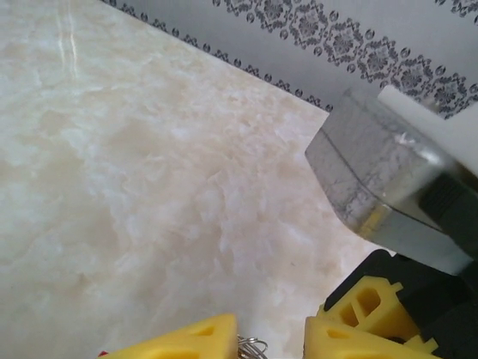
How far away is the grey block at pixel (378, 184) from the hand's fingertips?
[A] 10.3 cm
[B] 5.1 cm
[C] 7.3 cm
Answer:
[B] 5.1 cm
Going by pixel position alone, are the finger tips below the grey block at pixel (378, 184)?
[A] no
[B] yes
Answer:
[B] yes
